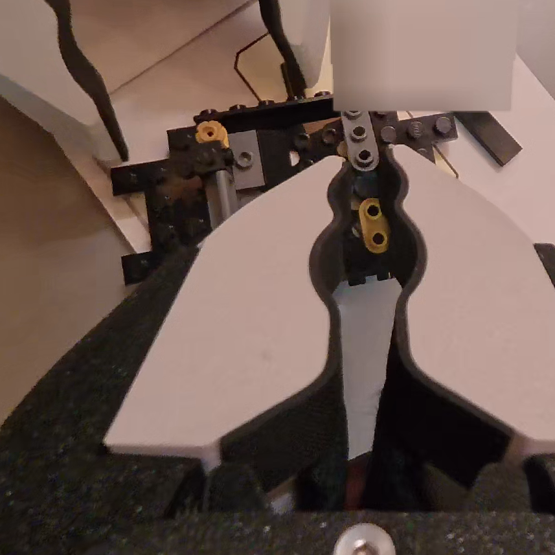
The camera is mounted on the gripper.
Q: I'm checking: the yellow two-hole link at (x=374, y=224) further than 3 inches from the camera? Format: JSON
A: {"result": true}
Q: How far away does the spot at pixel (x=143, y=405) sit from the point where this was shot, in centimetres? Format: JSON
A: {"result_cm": 7.6}
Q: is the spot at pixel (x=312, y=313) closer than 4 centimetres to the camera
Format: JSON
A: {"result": false}
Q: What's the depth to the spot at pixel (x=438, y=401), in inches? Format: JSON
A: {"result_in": 2.7}
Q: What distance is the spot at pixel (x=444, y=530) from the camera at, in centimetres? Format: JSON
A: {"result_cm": 5.4}
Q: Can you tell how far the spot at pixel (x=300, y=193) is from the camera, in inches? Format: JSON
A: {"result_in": 4.3}
